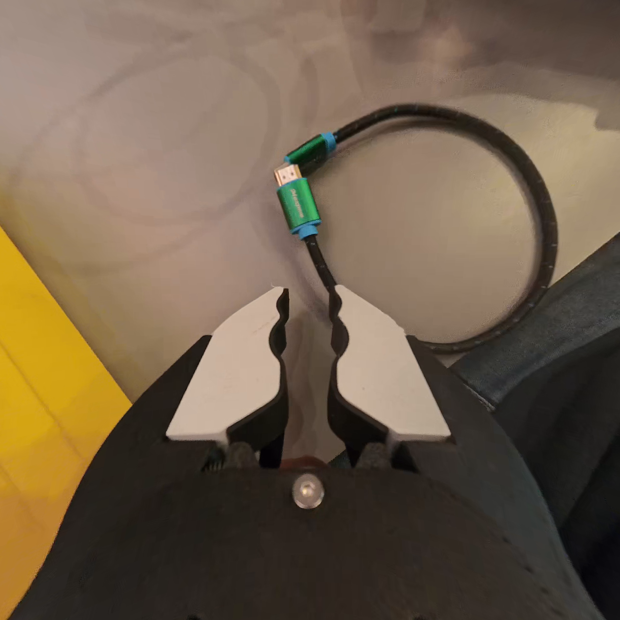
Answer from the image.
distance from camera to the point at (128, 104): 17.5 cm
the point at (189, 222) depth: 17.0 cm
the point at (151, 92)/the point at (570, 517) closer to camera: the point at (570, 517)
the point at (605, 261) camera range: 21.0 cm
